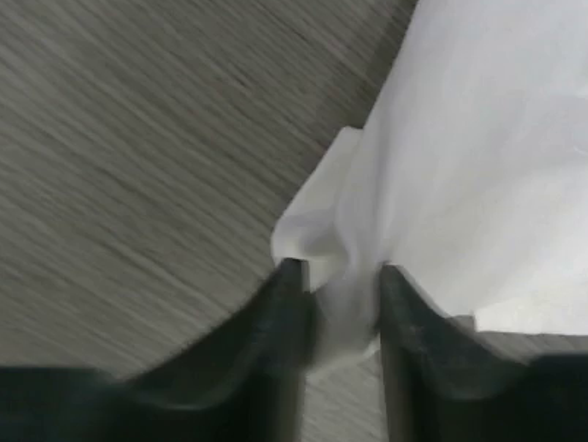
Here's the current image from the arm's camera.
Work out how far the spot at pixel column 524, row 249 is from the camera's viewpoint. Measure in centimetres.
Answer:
16.3 centimetres or so.
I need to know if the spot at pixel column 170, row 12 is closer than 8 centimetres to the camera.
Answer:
No
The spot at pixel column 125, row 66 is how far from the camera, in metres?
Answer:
Approximately 0.158 metres.
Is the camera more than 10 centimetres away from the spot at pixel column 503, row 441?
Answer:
No
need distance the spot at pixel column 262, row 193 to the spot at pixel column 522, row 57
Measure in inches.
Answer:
Roughly 3.3 inches in a straight line.
